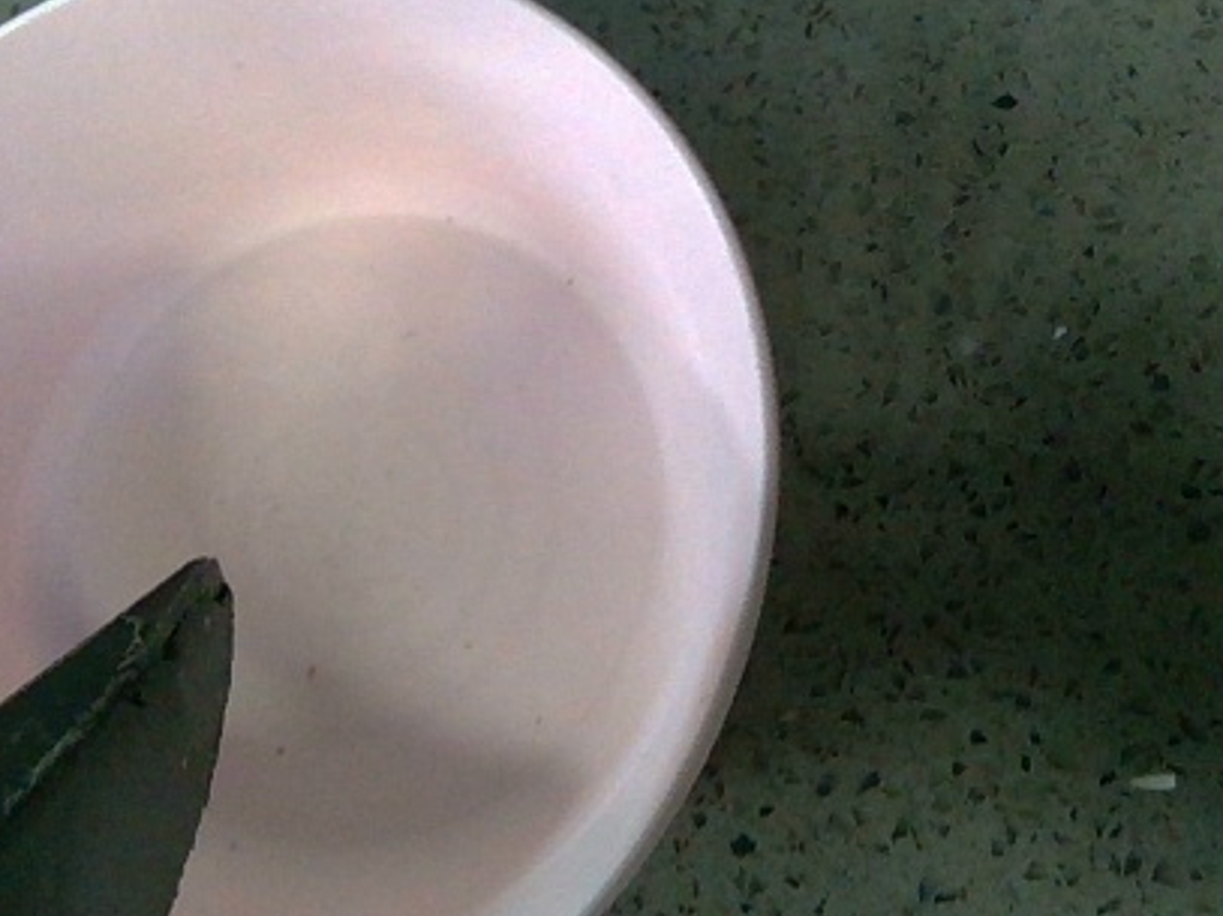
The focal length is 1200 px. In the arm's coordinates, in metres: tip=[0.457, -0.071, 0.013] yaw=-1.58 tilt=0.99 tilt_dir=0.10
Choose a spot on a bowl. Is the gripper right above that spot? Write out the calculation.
Bowl: at (298, 265)
Spot straight below the gripper: (733, 624)
Gap right in the image ≈ -0.064 m
Gap up in the image ≈ 0.059 m
Image right, in the arm's axes = (cos(yaw), sin(yaw)) = (cos(-1.58), sin(-1.58)) = (-0.009, -1.000)
Image up, in the arm's axes = (-sin(yaw), cos(yaw)) = (1.000, -0.009)
Move = gap right × image right + gap up × image up = -0.064 × (-0.009, -1.000) + 0.059 × (1.000, -0.009) = (0.060, 0.063) m
New position = tip + move = (0.457, -0.071) + (0.060, 0.063) = (0.517, -0.008) m
Distance to move = √(0.060² + 0.063²) = 0.087 m
Lined up (within 0.02 m)? 0.087 ≥ 0.02, so no
